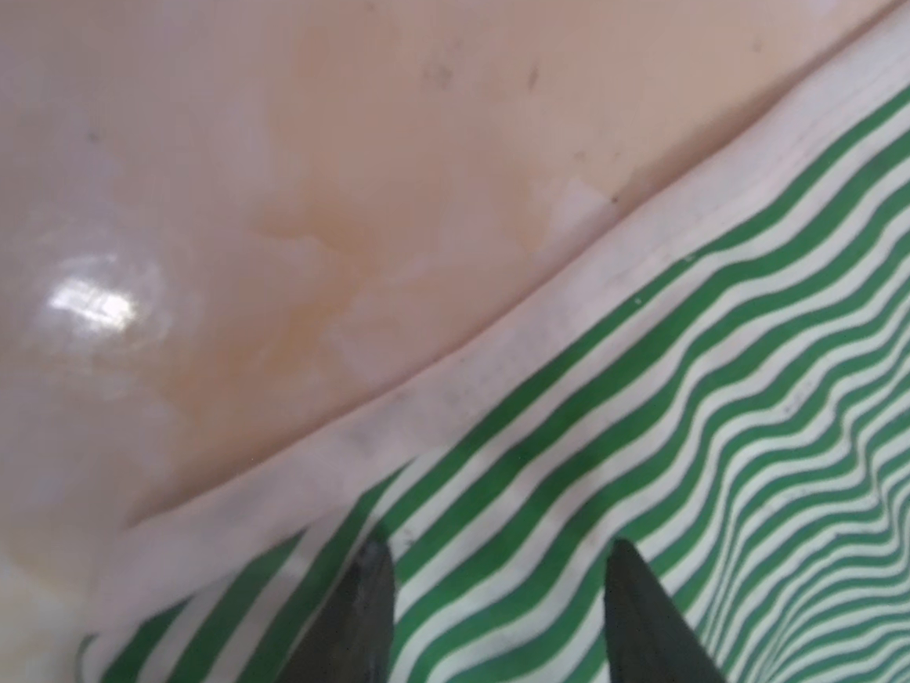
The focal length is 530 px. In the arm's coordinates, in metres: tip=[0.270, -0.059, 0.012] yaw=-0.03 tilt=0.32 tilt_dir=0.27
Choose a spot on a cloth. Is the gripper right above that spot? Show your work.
Cloth: at (893, 377)
Where the gripper would land: (486, 551)
Error right in the picture ≈ 0.096 m
Error up in the picture ≈ 0.017 m
Picture right, in the arm's axes = (cos(yaw), sin(yaw)) = (cos(-0.03), sin(-0.03)) = (1.000, -0.030)
Picture up, in the arm's axes = (-sin(yaw), cos(yaw)) = (0.030, 1.000)
Move = error right × picture right + error up × picture up = 0.096 × (1.000, -0.030) + 0.017 × (0.030, 1.000) = (0.097, 0.014) m
Goal = tip + move = (0.270, -0.059) + (0.097, 0.014) = (0.367, -0.045) m
Length of the move = √(0.097² + 0.014²) = 0.098 m
Lined up (within 0.02 m)? 0.098 ≥ 0.02, so no
